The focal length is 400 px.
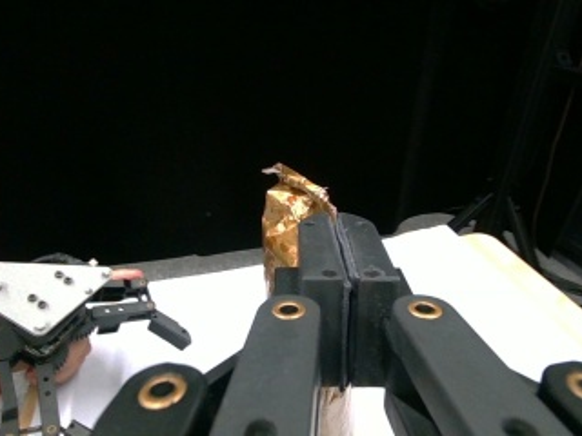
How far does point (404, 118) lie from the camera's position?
1.205m

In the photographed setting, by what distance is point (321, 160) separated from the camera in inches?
46.50

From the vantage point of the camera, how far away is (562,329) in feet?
1.357

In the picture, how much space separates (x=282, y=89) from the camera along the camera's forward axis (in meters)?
1.041

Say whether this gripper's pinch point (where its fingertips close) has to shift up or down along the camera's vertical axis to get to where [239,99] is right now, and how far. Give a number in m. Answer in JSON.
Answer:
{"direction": "up", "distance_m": 0.313}

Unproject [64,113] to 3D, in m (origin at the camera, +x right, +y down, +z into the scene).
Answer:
(-0.520, -0.241, 0.916)

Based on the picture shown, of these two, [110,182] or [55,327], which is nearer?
[55,327]

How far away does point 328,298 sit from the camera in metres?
0.078

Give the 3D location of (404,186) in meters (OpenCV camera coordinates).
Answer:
(0.385, -0.108, 1.328)

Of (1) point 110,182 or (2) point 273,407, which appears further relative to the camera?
(1) point 110,182

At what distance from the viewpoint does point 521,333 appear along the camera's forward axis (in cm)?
40.4

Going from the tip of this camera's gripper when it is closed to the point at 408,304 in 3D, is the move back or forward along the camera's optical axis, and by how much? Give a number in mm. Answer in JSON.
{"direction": "back", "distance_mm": 41}

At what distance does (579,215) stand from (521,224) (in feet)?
0.800

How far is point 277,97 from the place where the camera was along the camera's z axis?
1.046 metres

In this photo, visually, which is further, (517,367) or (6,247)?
(6,247)

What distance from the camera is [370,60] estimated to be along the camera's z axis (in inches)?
42.60

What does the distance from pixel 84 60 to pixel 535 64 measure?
3.858 feet

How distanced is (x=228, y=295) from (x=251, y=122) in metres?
0.696

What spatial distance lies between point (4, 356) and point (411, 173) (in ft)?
4.047

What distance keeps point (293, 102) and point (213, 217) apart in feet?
1.311

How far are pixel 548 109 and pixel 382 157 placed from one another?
522 millimetres

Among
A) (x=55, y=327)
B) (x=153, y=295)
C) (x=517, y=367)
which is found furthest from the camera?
(x=153, y=295)

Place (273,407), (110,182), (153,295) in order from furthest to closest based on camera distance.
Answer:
(110,182) > (153,295) > (273,407)

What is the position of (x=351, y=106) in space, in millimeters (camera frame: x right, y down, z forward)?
(175, -320, 1127)

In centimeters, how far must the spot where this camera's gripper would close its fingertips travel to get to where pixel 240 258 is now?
113.6

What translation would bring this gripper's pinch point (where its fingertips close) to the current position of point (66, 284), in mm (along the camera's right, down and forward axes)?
(-162, 38, 155)

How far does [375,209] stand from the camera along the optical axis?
135.1 cm
